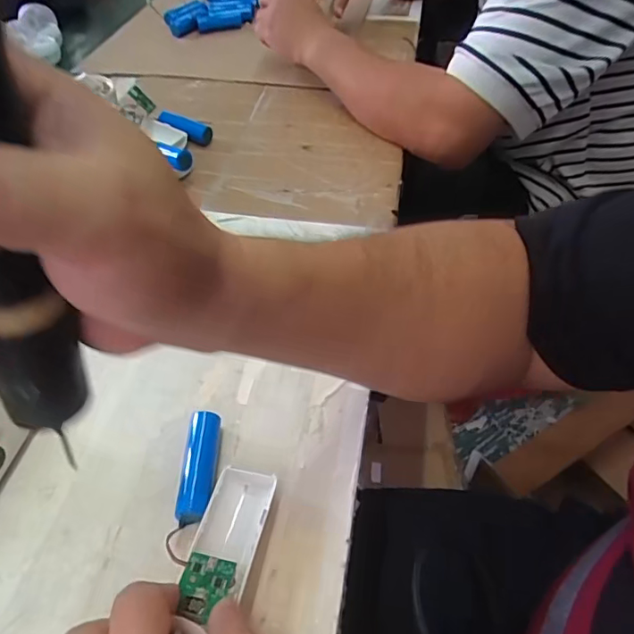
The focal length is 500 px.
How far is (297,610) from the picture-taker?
0.28 m

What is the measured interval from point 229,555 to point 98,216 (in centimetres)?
24.6

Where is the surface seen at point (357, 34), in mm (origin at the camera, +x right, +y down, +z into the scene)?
(62, -448, 824)

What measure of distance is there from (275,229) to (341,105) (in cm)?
24.5

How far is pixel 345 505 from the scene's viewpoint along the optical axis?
0.32 m

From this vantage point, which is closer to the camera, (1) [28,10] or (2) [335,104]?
(2) [335,104]

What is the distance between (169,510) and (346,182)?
38.0 centimetres

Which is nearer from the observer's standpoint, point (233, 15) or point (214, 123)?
point (214, 123)

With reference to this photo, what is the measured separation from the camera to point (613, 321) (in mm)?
272

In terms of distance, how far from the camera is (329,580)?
0.962ft

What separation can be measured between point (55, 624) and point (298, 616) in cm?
14.1

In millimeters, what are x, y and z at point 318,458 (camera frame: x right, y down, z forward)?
(0, 100, 347)

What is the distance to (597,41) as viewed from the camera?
533 millimetres

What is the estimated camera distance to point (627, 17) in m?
0.54

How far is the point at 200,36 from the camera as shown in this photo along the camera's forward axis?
0.83 m

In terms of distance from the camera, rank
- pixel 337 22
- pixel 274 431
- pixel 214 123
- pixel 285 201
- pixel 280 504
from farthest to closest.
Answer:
pixel 337 22 → pixel 214 123 → pixel 285 201 → pixel 274 431 → pixel 280 504

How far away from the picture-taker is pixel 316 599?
0.29m

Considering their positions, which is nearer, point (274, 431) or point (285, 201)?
point (274, 431)

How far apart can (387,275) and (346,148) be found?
15.61 inches

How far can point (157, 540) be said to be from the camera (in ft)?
1.01

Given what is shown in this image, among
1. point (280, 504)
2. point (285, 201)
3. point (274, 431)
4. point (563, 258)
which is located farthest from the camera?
point (285, 201)

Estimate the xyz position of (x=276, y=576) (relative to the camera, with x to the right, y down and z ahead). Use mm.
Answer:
(-25, 157, 294)

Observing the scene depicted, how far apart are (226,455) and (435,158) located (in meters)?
0.42
